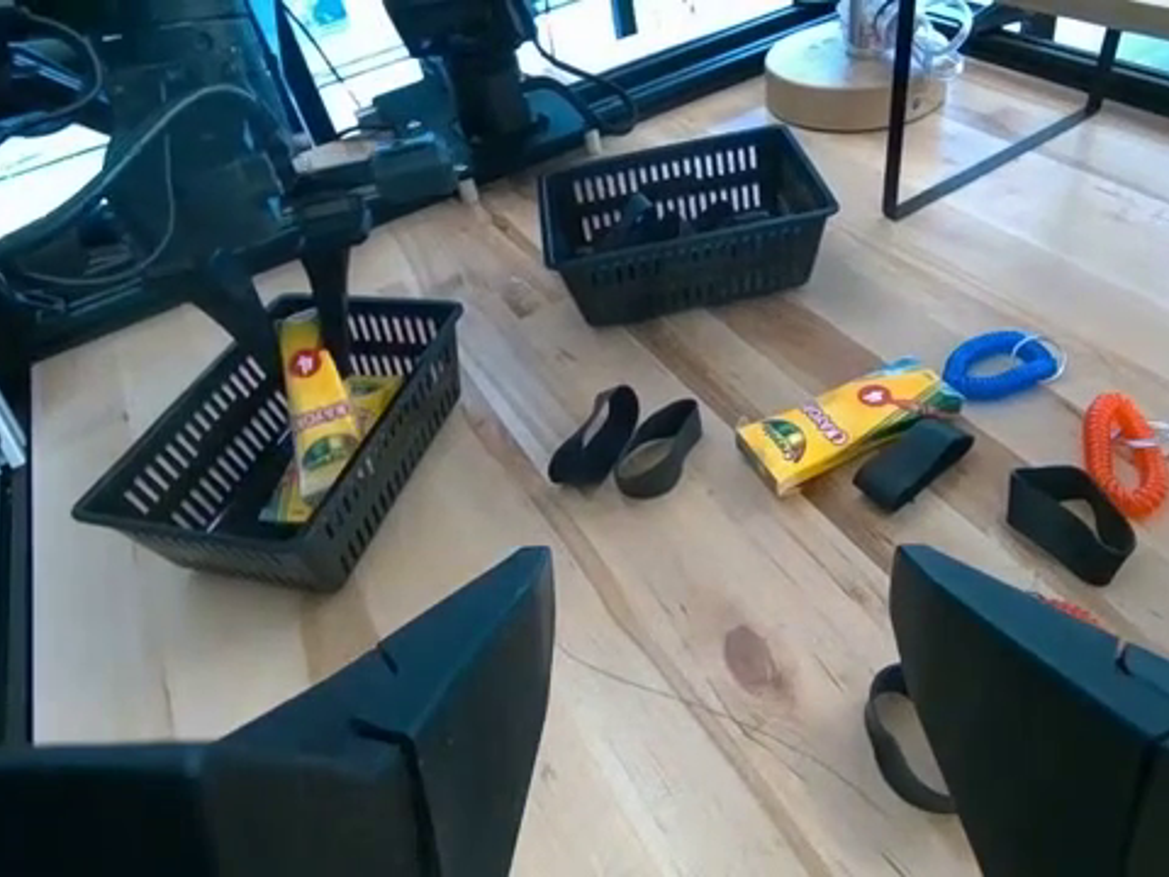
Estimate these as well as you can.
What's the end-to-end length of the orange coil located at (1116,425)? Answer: 51 mm
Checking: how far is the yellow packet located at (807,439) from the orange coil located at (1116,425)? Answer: 136 mm
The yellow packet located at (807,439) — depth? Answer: 347 mm
